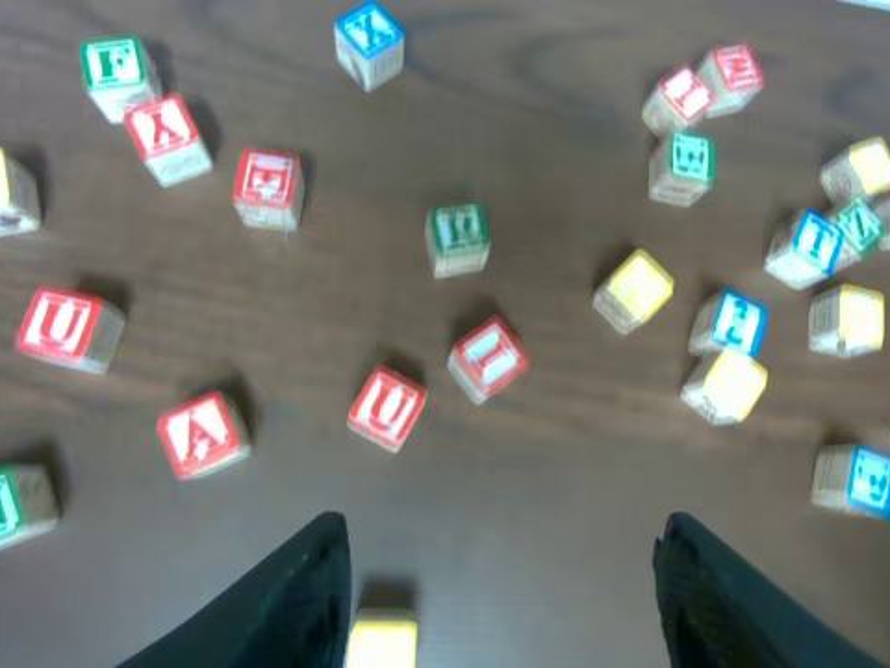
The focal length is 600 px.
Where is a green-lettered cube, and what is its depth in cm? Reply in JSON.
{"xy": [455, 225], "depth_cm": 33.2}
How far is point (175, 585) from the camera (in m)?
0.29
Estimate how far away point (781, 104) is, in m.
0.43
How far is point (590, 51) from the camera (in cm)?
41.3
